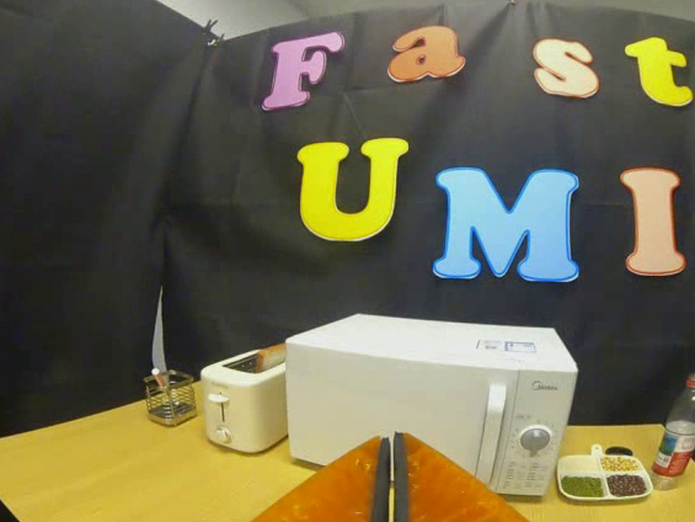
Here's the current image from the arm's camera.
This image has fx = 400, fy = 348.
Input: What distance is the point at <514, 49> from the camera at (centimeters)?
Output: 92.4cm.
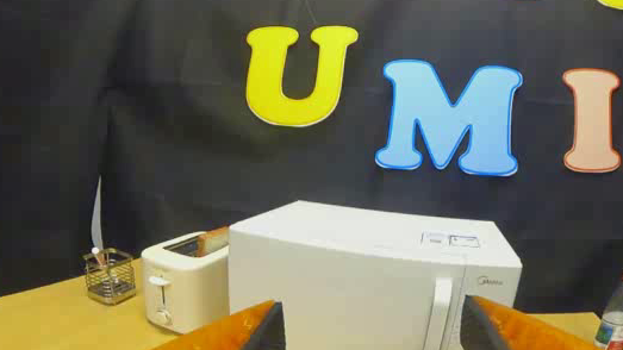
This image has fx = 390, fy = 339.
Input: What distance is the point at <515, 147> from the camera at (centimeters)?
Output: 83.3cm.
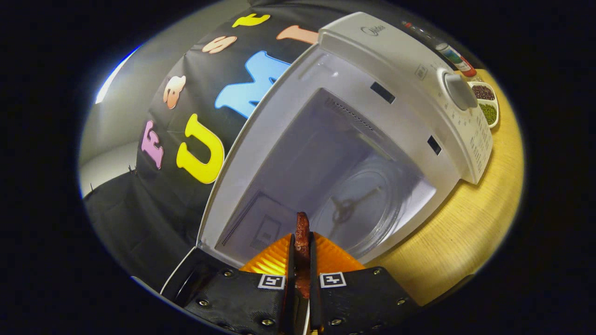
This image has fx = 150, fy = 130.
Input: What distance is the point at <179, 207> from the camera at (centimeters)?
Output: 68.6cm.
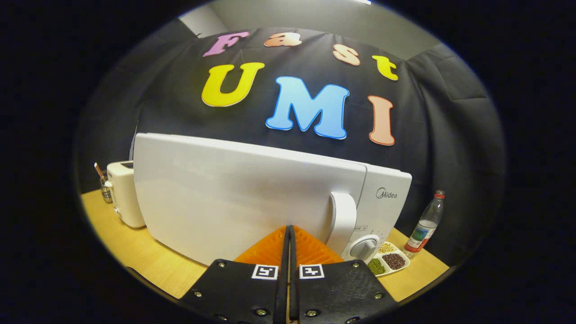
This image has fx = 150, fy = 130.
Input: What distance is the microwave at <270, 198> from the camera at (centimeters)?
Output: 13.2cm.
